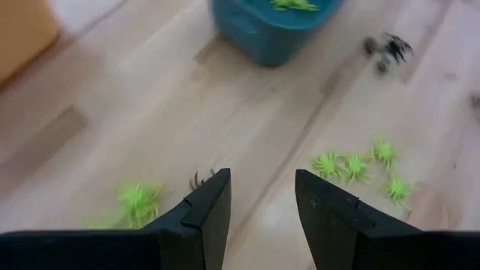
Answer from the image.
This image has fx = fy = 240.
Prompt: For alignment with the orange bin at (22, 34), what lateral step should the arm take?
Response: 17.2 centimetres to the left.

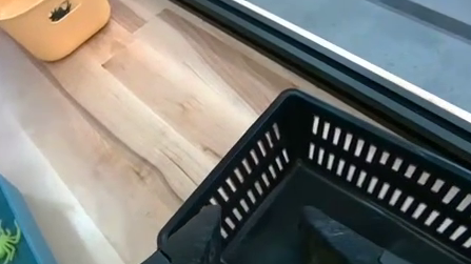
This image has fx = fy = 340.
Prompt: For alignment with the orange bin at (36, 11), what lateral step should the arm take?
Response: 17.3 centimetres to the left.

